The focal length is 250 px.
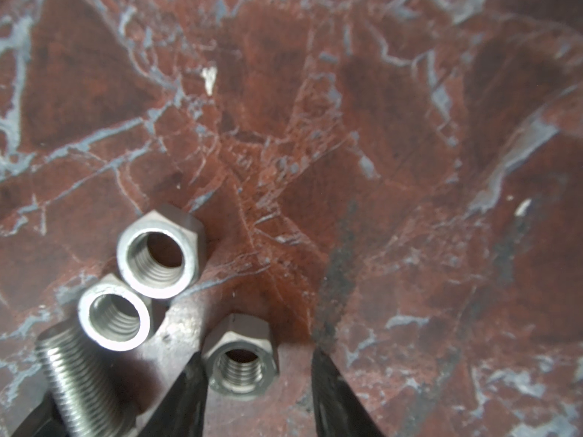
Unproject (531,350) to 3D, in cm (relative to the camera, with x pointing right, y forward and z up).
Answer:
(8.6, 10.7, -4.5)

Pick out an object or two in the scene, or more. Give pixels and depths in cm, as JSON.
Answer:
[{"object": "red-brown marble tabletop", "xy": [294, 148], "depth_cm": 7.8}, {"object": "dark metal screw", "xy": [80, 385], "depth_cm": 7.6}]

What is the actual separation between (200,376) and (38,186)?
78mm

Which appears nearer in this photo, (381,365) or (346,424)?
(346,424)

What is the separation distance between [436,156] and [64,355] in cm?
13.2

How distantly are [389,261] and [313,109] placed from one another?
5.3 cm

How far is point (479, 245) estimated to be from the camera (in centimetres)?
9.3

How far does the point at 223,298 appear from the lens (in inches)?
3.47

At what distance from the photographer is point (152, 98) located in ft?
0.23

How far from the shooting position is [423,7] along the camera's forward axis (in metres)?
0.07

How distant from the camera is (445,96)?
79mm

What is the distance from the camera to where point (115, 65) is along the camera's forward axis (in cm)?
6.6

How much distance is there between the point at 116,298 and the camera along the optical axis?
8.0 centimetres

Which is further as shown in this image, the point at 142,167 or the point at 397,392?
the point at 397,392

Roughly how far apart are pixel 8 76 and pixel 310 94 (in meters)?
0.09

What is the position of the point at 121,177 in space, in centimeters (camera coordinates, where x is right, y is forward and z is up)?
(-5.4, 7.4, 1.2)

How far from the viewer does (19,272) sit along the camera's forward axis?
77 mm

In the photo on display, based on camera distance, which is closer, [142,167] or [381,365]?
[142,167]
